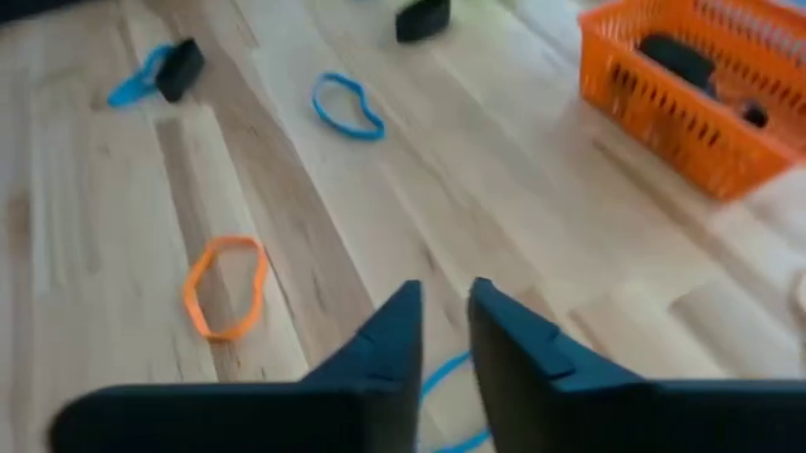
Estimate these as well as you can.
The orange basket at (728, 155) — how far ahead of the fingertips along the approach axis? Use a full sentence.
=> Looking down the gripper's axis, the fingertips are behind the orange basket at (728, 155) by 12.4 cm.
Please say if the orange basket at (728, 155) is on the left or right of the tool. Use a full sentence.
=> For alignment with the orange basket at (728, 155), the direction of travel is right.
